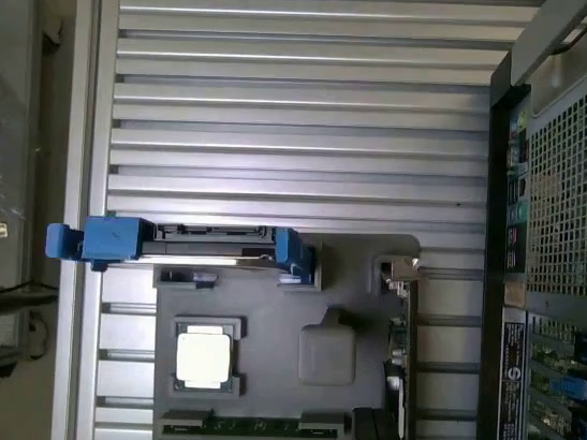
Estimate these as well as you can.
Question: How wide does the square silver processor chip measure in centimetres? Format: JSON
Answer: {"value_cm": 4.3}

Question: So how far away from us is the square silver processor chip in this picture in centimetres? Format: JSON
Answer: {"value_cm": 33.5}

